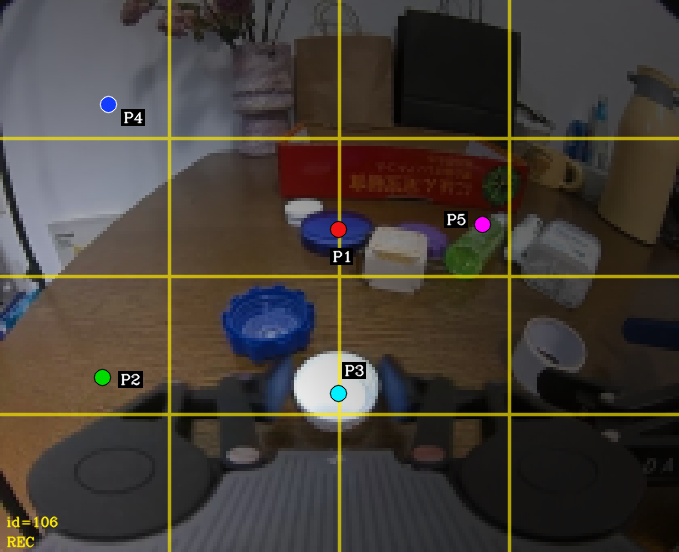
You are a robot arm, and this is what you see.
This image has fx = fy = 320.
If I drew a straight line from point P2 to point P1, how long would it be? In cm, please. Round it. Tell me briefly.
The distance is about 22 cm.
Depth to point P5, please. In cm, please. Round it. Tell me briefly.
26 cm.
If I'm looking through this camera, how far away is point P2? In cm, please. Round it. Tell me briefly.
That's 15 cm.
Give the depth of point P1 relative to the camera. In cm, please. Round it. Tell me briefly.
Estimated at 28 cm.
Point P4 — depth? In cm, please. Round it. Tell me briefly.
Roughly 60 cm from the viewpoint.
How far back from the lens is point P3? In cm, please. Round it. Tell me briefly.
Close to 14 cm.
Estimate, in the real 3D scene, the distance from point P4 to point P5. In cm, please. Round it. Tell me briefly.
Around 95 cm, point to point.
